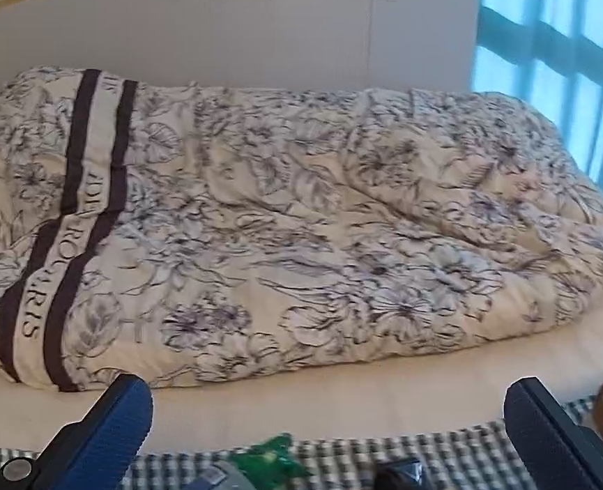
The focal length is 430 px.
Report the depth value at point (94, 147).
~72.3 cm.
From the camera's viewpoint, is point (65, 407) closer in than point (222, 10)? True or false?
True.
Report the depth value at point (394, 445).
~41.2 cm.
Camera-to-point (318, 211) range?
~73.1 cm.
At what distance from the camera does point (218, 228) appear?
~70.6 cm.
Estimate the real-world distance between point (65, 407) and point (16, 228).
~35.4 cm.
